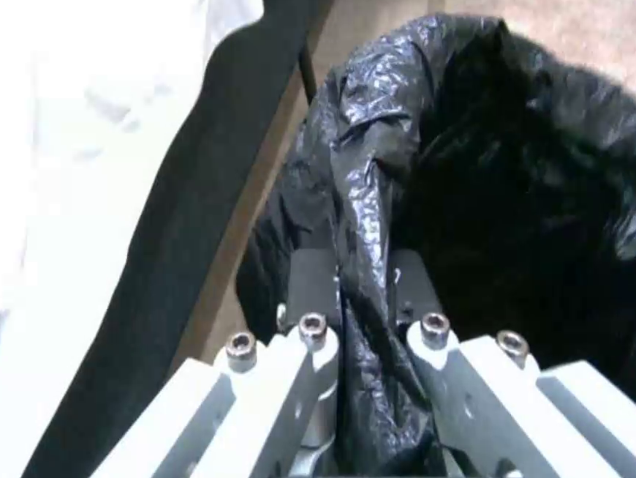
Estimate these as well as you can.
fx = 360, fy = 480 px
The estimated distance from the surface at <145, 85> to the crinkly black liner seen at <523, 171> is 0.210m.
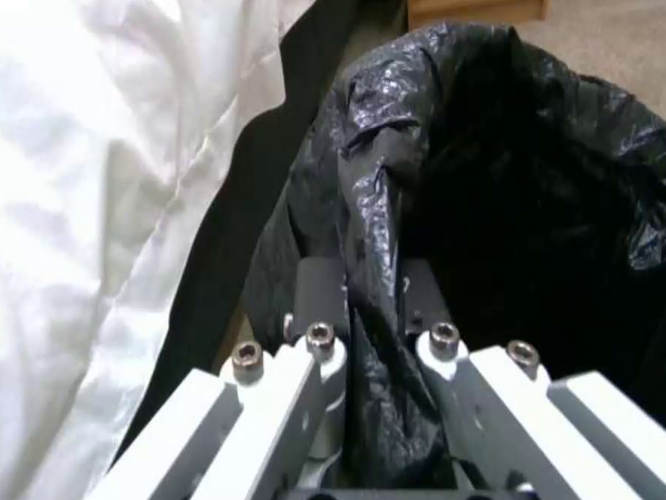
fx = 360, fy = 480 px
The estimated distance from the surface at <82, 445> to the trash bin seen at <534, 178> is 0.233m.
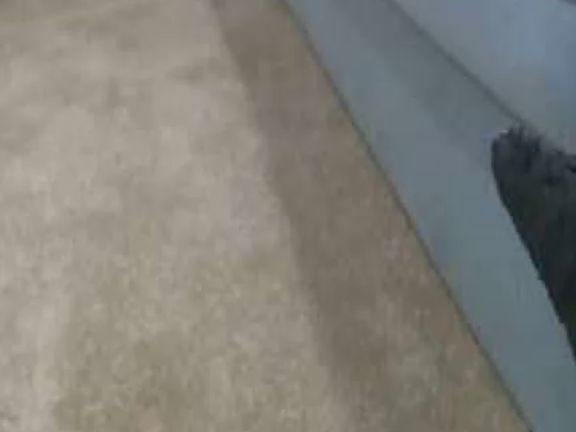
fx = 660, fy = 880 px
The estimated distance from the surface at <251, 134> to the surface at <200, 195> is 0.125m.
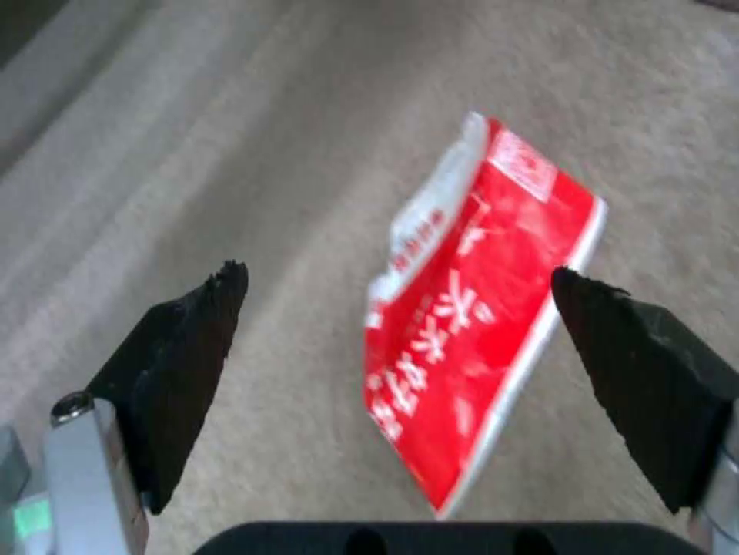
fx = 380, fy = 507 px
The estimated distance from the surface at <223, 75> to the red-and-white wrapper seen at <476, 324> is 0.297m.
